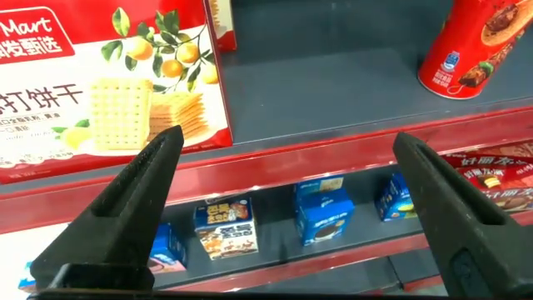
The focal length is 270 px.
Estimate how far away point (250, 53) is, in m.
0.344
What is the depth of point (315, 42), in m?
0.356
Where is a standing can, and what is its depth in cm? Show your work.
Location: (475, 46)
Opposite edges: (444, 26), (505, 57)
Size in the image = √((505 - 444)² + (57 - 26)²) = 68 px
Actual size ≈ 6.2 cm
Depth = focal length · actual size / size in the image = 270 · 6.2 / 68 = 24.6 cm
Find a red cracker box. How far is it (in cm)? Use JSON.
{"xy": [99, 83], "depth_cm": 18.0}
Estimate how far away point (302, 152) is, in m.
0.262
